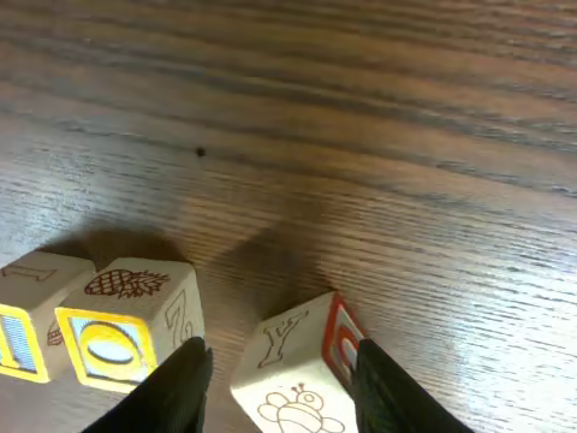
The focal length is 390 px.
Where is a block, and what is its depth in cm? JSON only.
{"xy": [3, 307], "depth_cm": 12.1}
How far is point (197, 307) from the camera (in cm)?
13.6
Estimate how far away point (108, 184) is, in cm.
13.0
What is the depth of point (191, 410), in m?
0.081
